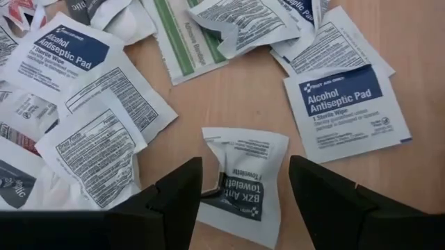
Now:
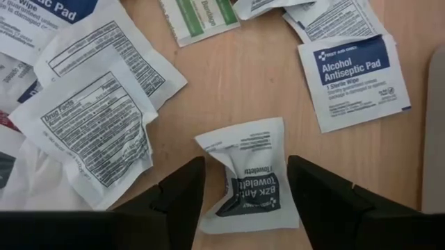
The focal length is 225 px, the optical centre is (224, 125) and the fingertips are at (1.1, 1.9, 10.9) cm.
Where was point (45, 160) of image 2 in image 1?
[57, 182]
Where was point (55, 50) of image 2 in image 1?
[71, 93]
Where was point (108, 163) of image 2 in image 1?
[103, 186]
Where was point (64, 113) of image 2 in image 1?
[72, 143]
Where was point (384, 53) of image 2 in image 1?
[375, 82]
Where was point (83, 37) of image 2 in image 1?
[92, 82]
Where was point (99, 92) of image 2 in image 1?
[101, 125]
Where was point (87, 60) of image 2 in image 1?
[94, 100]
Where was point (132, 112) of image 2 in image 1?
[126, 142]
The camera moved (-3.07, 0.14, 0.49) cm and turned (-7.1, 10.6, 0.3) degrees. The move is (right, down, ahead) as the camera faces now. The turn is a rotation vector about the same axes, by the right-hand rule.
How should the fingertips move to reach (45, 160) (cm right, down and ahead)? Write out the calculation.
Match in image 1: (57, 182)
Lens distortion: small
With the camera's turn undone = (57, 182) rotated by (7.1, -10.6, -0.3) degrees = (-12, 162)
Shift in x = -12 - 45 = -57 px
Pixels from centre = -12 - 224 = -236 px
Depth = (focal length × move right - pixels from centre × move ahead) / shift = (225 × (-3.07) - (-236) × 0.49) / (-57) = (-690.75 - (-115.64)) / (-57) = -575.11 / (-57) = 10.1 cm
Right of the camera = (x - centre x) × depth / focal length = (45 - 224) × 10.1 / 225 = -8.0 cm
Down from the camera = (y - centre y) × depth / focal length = (160 - 125) × 10.1 / 225 = 1.6 cm
From the fingertips = (right, down, depth) - fingertips = (-8.0, 1.6, 10.1) - (1.1, 1.9, 10.9) = (-9.1, -0.3, -0.8) cm
Would the fingertips close on that exact spot? no
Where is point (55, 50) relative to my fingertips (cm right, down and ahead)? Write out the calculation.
Match in image 1: (71, 93)
Lens distortion: small
With the camera's turn undone = (71, 93) rotated by (7.1, -10.6, -0.3) degrees = (-6, 57)
Shift in x = -6 - 55 = -61 px
Pixels from centre = -6 - 224 = -230 px
Depth = (focal length × move right - pixels from centre × move ahead) / shift = (225 × (-3.07) - (-230) × 0.49) / (-61) = (-690.75 - (-112.7)) / (-61) = -578.05 / (-61) = 9.5 cm
Right of the camera = (x - centre x) × depth / focal length = (55 - 224) × 9.5 / 225 = -7.1 cm
Down from the camera = (y - centre y) × depth / focal length = (50 - 125) × 9.5 / 225 = -3.2 cm
From the fingertips = (right, down, depth) - fingertips = (-7.1, -3.2, 9.5) - (1.1, 1.9, 10.9) = (-8.2, -5.1, -1.4) cm
Would the fingertips close on that exact spot? no
